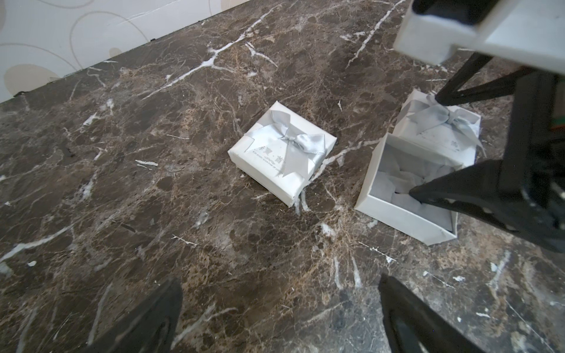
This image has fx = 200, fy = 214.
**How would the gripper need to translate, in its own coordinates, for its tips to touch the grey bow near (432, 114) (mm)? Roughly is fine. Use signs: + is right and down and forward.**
[163, -46, 154]

